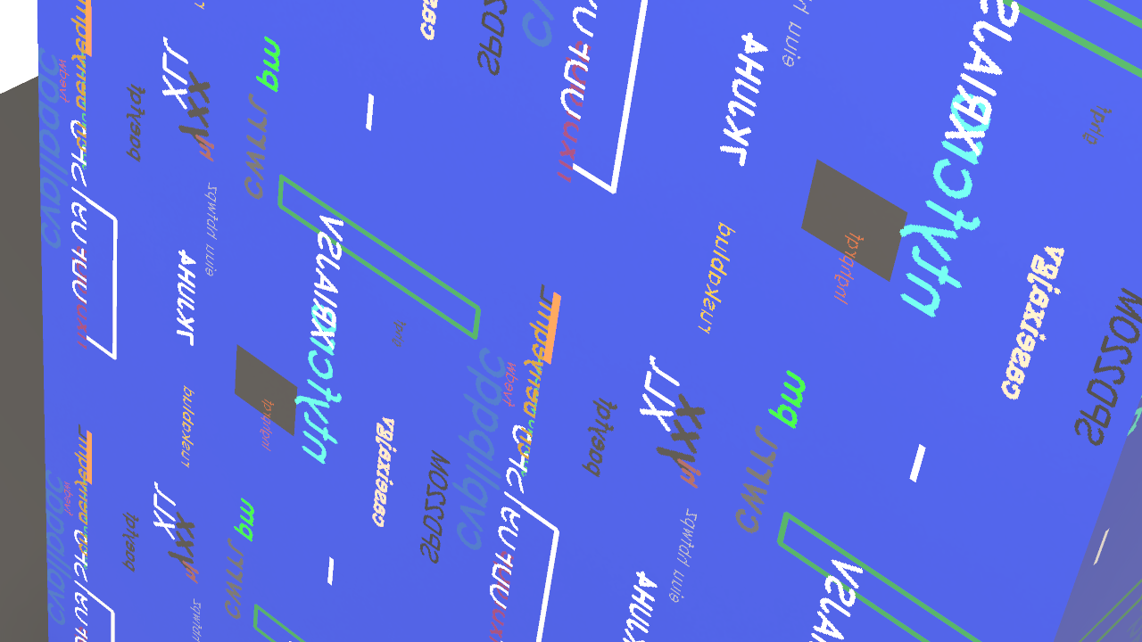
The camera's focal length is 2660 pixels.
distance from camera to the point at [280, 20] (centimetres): 37
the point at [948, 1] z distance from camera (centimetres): 29
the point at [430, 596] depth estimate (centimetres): 41
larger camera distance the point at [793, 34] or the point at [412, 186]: point at [412, 186]
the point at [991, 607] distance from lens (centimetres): 33
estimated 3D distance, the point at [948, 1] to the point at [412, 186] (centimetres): 10
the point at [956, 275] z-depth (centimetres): 30
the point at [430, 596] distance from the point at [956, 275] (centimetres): 13
